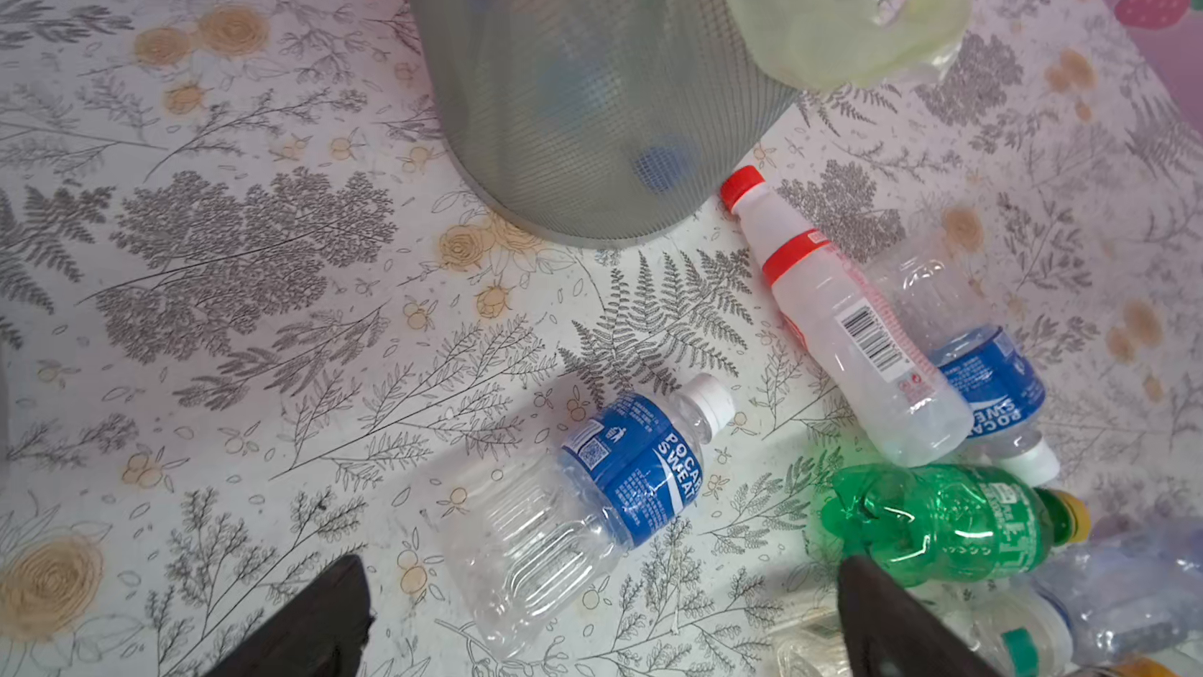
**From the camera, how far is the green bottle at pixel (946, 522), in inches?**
About 10.3 in.

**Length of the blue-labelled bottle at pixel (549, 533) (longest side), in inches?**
About 6.8 in.

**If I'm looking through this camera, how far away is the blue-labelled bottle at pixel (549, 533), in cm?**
About 27.1 cm.

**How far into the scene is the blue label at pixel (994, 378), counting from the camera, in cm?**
About 29.3 cm.

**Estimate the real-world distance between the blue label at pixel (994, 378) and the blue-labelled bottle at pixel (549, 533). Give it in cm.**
About 28.0 cm.

